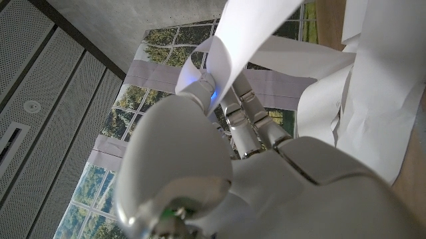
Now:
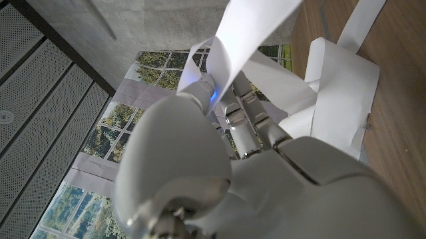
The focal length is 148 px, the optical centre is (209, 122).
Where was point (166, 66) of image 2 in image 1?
[174, 42]
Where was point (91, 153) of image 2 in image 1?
[109, 135]
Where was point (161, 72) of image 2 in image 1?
[170, 49]
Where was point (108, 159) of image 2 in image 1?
[125, 140]
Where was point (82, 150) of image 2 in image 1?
[101, 132]
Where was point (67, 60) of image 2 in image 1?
[79, 48]
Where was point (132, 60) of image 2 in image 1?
[140, 40]
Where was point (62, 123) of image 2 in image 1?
[83, 110]
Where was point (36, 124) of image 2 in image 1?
[61, 110]
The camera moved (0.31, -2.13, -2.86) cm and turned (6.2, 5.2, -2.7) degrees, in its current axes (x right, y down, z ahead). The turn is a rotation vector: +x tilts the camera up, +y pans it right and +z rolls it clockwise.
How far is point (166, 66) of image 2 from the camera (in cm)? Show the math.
In image 1: (174, 42)
Lens distortion: small, but non-square pixels can throw off triangulation
Depth by eye ≈ 83.0 cm
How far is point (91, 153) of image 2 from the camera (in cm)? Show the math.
In image 1: (109, 135)
Lens distortion: small
Corrected for the turn = (109, 135) rotated by (-6.2, -5.2, 2.7) degrees = (85, 147)
Shift in x = 85 - 91 = -6 px, too small to triangulate
Depth by eye ≈ 54.7 cm
